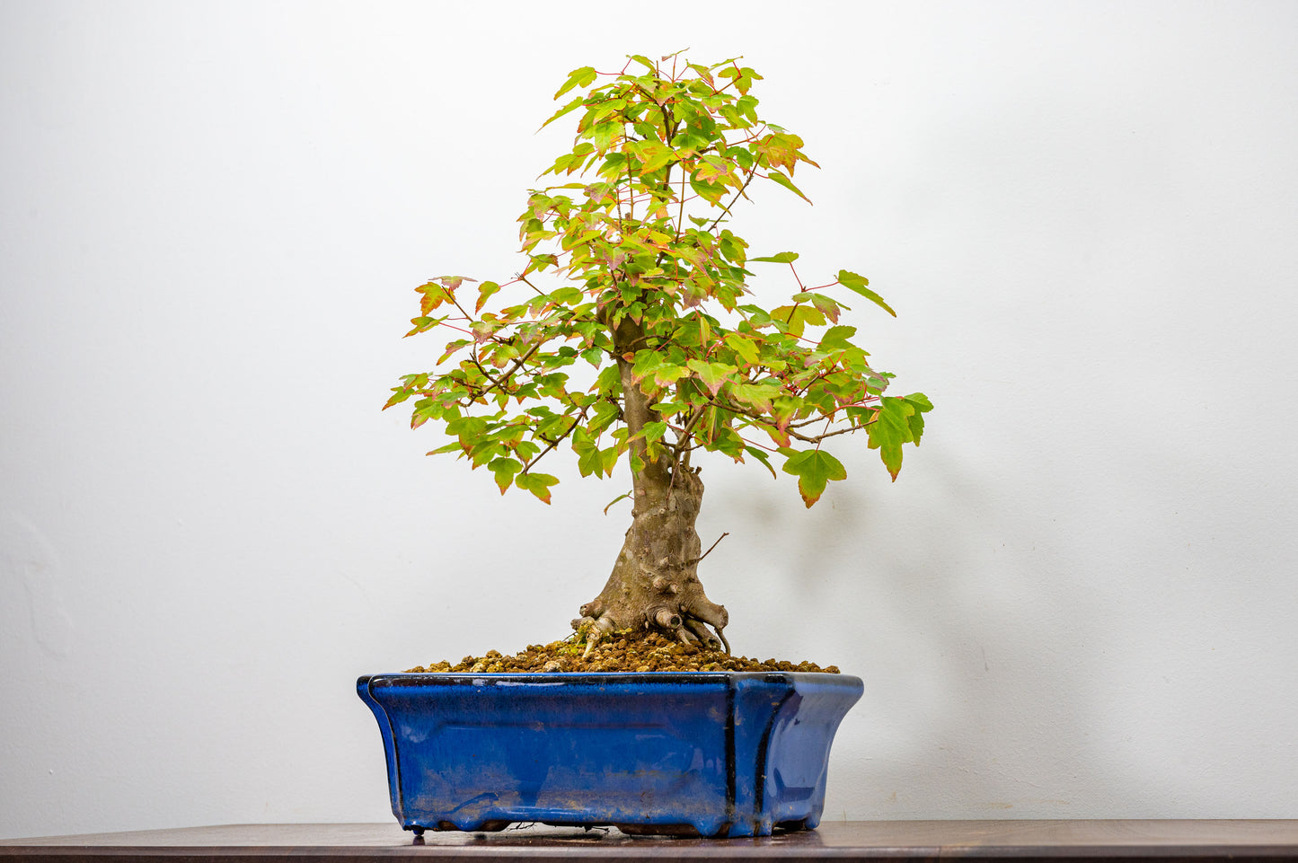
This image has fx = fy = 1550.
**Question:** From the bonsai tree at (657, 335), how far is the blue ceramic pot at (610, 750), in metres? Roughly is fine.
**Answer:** My estimate is 0.24 m.

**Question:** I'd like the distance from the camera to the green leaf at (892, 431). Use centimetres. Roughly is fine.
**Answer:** Its depth is about 85 cm.

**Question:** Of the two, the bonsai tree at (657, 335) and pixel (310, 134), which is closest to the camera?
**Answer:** The bonsai tree at (657, 335), by the look of it.

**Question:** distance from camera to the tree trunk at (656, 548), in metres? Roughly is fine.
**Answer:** That's 0.92 m.

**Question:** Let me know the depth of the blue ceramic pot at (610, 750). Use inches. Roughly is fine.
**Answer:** 32 in.

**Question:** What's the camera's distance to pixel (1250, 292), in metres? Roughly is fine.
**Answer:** I'd say 1.01 m.

